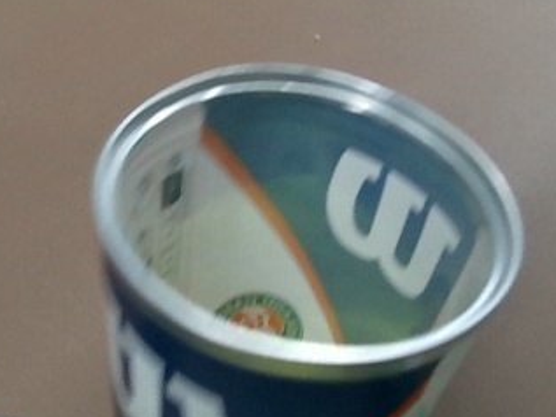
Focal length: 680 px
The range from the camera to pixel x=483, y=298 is 12.8 cm.
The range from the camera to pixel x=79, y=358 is 32.5 cm.
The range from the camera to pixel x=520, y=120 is 55.7 cm.
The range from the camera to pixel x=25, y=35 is 51.3 cm.
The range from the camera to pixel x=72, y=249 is 37.3 cm.
